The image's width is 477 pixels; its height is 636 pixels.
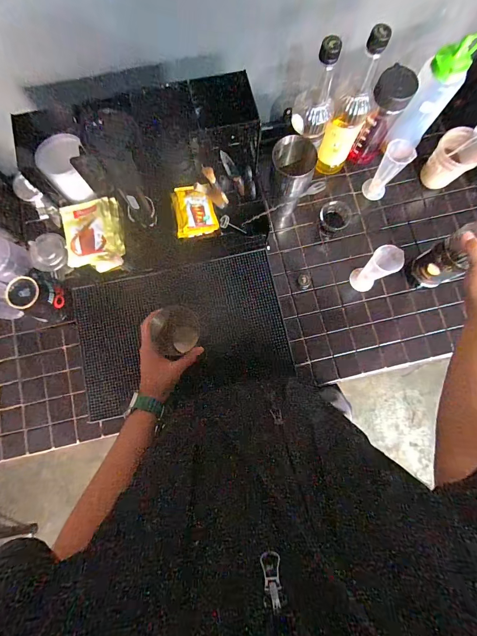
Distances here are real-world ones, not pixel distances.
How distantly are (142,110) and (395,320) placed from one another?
63.1 cm

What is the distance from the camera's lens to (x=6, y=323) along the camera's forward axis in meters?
0.658

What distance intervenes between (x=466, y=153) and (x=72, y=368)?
3.101 ft

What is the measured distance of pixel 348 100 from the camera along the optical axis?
0.545 m

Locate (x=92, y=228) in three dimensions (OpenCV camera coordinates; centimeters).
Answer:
(-27.1, -16.6, 56.1)

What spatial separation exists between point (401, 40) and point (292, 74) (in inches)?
8.39

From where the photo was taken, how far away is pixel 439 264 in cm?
55.2

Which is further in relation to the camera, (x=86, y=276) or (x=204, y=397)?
(x=86, y=276)

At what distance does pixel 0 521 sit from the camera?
53.77 inches

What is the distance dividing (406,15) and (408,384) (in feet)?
4.619

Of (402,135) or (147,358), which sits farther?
(402,135)

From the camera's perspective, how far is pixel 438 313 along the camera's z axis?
25.59 inches

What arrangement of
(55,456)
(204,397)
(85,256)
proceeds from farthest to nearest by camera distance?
(55,456)
(85,256)
(204,397)

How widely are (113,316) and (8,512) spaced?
137.3cm

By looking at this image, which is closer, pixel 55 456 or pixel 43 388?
pixel 43 388

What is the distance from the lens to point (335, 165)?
0.707 metres

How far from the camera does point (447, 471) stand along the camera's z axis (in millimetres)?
382

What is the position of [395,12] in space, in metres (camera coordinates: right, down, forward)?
(0.287, -0.558, 0.550)

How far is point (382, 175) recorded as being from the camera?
636 mm

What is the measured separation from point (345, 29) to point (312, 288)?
0.489 meters

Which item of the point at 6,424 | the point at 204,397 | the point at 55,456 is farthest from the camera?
the point at 55,456

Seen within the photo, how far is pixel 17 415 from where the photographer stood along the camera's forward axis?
0.631 m

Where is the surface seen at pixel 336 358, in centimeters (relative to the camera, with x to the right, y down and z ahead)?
(20.8, 8.6, 64.0)
